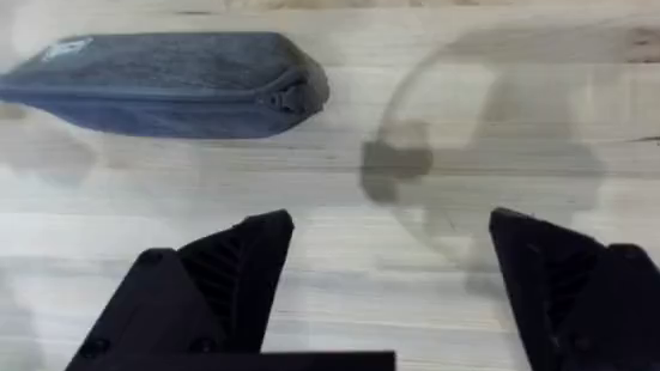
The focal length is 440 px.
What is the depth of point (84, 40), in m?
0.36
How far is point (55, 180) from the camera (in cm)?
41.9
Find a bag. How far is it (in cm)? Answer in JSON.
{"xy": [168, 70], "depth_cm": 29.7}
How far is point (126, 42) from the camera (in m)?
0.32
